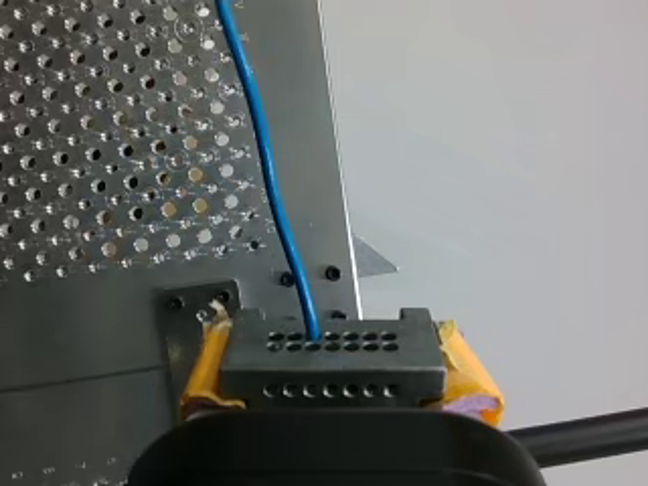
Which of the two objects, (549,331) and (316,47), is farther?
(549,331)

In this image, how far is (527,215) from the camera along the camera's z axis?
0.44m

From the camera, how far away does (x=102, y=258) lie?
0.39 meters

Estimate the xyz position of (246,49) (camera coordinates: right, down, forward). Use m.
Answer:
(-0.049, -0.122, 0.388)

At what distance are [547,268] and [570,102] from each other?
0.385ft

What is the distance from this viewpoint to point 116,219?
0.39m

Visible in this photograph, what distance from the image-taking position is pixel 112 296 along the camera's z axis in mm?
386

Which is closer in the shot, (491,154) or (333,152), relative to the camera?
(333,152)

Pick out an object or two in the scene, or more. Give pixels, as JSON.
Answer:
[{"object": "blue cable", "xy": [270, 171]}, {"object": "black connector block", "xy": [335, 351]}]

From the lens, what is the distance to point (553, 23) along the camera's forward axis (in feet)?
1.40

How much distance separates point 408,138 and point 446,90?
42 millimetres

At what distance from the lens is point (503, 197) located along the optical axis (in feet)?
1.42

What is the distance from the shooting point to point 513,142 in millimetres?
431

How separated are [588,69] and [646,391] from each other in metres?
0.24

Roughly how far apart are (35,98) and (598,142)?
0.38 meters

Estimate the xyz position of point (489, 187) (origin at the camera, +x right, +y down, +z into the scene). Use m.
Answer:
(0.116, -0.039, 0.431)

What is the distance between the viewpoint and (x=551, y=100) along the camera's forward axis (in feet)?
1.42
